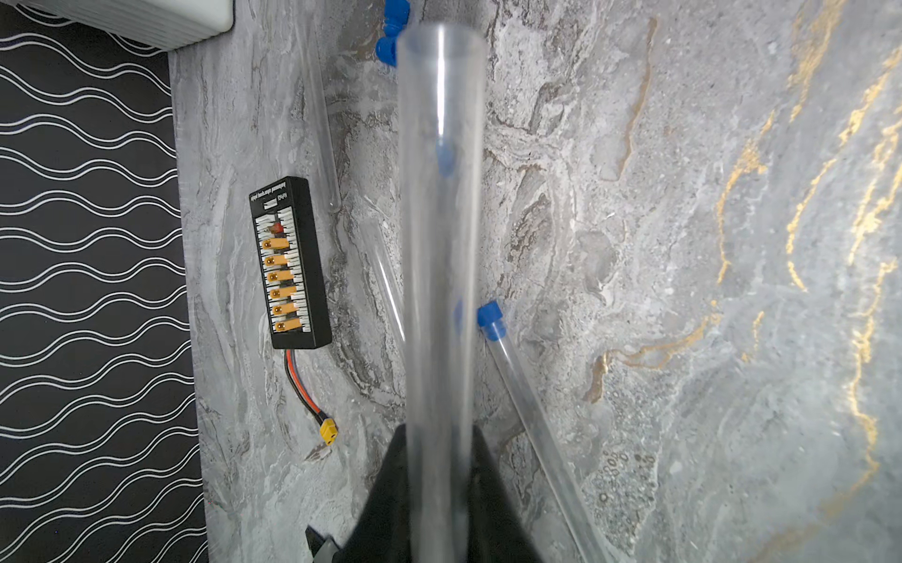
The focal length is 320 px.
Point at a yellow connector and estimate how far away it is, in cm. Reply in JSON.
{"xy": [327, 430], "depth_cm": 28.8}
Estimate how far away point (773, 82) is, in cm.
12.7
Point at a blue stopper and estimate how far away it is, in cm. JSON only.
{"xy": [490, 315], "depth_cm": 19.0}
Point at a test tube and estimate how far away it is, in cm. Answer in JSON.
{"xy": [443, 429], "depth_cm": 7.6}
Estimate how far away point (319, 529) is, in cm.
32.5
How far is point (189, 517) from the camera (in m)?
0.51
